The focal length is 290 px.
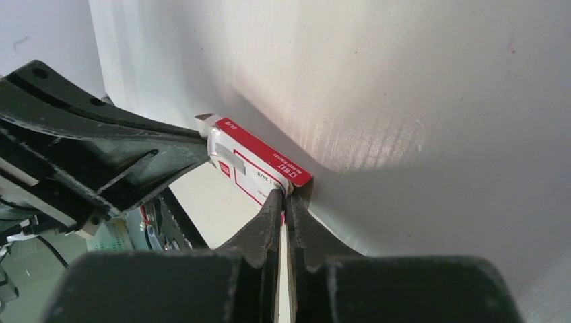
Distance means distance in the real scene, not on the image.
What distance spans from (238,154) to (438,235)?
10.5cm

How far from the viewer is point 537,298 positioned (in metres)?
0.08

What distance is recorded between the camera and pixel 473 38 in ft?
0.25

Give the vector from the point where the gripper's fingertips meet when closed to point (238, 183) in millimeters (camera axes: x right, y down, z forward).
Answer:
(-28, -4, 22)

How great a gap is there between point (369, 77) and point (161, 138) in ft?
0.42

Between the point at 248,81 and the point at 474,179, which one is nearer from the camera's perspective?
the point at 474,179

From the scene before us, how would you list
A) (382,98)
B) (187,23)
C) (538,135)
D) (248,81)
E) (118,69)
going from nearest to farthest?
1. (538,135)
2. (382,98)
3. (248,81)
4. (187,23)
5. (118,69)

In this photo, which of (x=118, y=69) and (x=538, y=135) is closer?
(x=538, y=135)

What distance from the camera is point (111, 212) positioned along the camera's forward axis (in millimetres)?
194

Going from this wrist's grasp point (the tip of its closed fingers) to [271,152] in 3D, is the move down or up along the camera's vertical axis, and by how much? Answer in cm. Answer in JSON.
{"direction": "up", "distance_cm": 2.2}

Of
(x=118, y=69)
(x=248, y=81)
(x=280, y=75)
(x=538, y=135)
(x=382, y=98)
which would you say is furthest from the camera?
(x=118, y=69)

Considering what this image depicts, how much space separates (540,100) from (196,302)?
0.277 ft

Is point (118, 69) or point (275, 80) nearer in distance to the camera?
point (275, 80)

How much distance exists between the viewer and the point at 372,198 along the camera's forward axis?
115 mm

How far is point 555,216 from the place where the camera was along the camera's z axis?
0.07 m

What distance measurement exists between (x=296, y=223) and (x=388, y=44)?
0.07 meters

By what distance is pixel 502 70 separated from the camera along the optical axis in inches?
2.85

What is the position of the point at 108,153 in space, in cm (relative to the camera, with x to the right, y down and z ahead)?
(-11.2, -0.5, 17.9)

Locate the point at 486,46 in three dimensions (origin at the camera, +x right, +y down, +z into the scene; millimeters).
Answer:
(51, -30, 74)

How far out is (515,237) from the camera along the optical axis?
79 mm

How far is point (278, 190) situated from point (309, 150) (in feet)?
0.08

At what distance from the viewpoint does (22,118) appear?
15.2 centimetres

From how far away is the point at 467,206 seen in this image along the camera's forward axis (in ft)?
0.28

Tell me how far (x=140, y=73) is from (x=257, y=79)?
0.854 feet

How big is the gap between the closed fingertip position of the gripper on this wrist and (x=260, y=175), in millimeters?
16

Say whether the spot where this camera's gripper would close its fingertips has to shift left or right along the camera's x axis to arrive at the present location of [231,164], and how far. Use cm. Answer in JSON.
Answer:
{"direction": "left", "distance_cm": 3.1}

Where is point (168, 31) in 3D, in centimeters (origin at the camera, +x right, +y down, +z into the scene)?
(-10.3, -11.2, 24.7)
